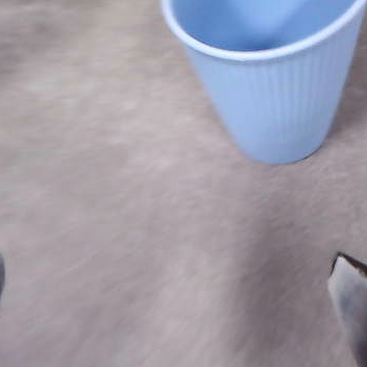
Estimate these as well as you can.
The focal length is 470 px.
In terms of distance to the camera, which is greater: the spot at pixel (337, 295) or the cup near (275, 61)?
A: the spot at pixel (337, 295)
B: the cup near (275, 61)

B

in the picture how much farther away the spot at pixel (36, 100) is than the spot at pixel (247, 329)
A: 17.9 cm
B: 5.6 cm
C: 3.1 cm
D: 10.0 cm

D

Distance from the spot at pixel (101, 136) to the cup near (275, 61)?
A: 16.0 cm
B: 27.5 cm

A

Need depth of the spot at pixel (78, 273) from the camera.
A: 26.6 cm
B: 12.3 cm
C: 57.4 cm

A

Which is nearer to us in this shot, the spot at pixel (323, 259) or the spot at pixel (104, 18)?
A: the spot at pixel (323, 259)
B: the spot at pixel (104, 18)

A

How far from the spot at pixel (337, 295) is the spot at pixel (104, 18)?
A: 29.1 cm
B: 60.3 cm

A

Determine whether the spot at pixel (101, 136) is located at a distance greater than 20 cm from the camera.
A: No
B: Yes

B

